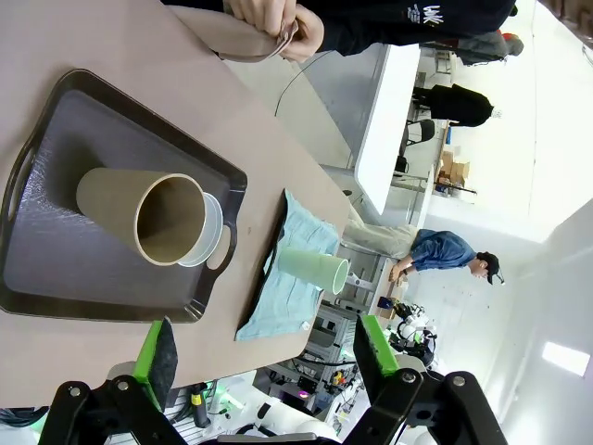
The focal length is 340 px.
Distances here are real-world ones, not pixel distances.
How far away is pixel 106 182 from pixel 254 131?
0.378 meters

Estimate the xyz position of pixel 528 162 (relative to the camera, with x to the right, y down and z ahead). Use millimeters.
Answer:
(3353, -942, 3829)

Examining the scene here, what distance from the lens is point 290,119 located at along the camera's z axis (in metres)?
2.347

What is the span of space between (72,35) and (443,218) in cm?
501.2

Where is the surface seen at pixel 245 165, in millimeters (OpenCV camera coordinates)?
(-87, -125, 643)

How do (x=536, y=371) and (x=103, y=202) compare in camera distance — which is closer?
(x=103, y=202)

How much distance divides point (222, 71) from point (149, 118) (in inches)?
7.03

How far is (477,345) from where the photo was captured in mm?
4263

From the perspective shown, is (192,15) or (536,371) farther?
(536,371)

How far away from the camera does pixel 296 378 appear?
2.453 metres

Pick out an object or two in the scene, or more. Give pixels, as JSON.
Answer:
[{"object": "tan cup", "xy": [148, 211]}]

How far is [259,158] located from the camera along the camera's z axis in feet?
2.216

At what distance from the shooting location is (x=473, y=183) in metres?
4.399

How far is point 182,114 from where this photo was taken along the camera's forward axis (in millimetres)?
476

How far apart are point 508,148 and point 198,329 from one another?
4.944 meters

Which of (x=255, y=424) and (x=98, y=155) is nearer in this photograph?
(x=98, y=155)

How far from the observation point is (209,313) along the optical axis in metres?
0.659

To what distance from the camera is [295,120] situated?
2398 millimetres
